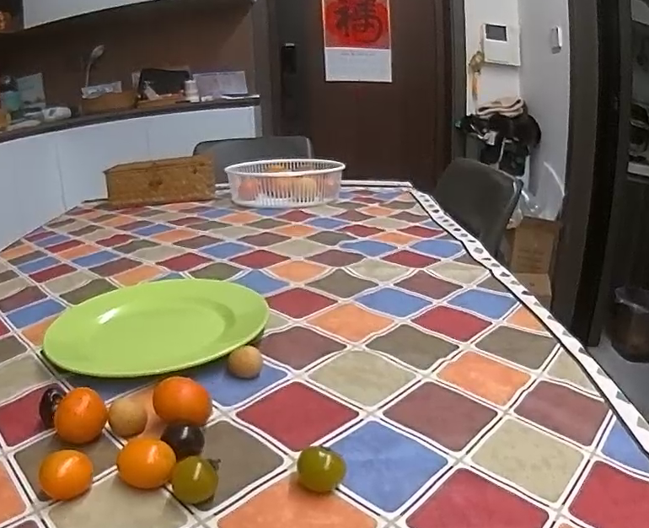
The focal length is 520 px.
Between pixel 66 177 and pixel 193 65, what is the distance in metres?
0.786

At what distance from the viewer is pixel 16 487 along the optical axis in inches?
10.63

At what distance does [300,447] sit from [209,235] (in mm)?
589

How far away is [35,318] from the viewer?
0.544 m

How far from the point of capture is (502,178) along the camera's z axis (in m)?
0.852

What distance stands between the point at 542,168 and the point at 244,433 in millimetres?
2200

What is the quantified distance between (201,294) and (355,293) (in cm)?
17.4

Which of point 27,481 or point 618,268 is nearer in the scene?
point 27,481

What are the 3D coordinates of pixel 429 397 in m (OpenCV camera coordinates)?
(0.082, 0.100, 0.387)

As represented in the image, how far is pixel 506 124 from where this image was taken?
7.198 ft

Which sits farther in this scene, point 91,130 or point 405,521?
point 91,130

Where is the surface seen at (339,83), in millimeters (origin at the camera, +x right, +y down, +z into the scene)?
(91, -934, 2562)

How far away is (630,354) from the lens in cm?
197.0

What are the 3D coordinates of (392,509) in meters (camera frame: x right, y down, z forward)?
(0.041, 0.137, 0.270)

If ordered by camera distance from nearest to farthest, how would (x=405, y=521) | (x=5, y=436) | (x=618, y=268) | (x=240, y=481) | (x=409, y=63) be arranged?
1. (x=405, y=521)
2. (x=240, y=481)
3. (x=5, y=436)
4. (x=618, y=268)
5. (x=409, y=63)

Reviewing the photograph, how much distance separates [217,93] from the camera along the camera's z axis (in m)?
2.317

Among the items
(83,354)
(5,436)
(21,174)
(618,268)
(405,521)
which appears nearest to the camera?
(405,521)

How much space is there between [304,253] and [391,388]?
0.374 m

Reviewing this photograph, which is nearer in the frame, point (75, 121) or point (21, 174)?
point (21, 174)

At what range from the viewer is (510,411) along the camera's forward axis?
0.370m

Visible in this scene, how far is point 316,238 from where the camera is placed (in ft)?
2.733

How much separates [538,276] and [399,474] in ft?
6.728

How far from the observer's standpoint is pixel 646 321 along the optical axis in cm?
192.9
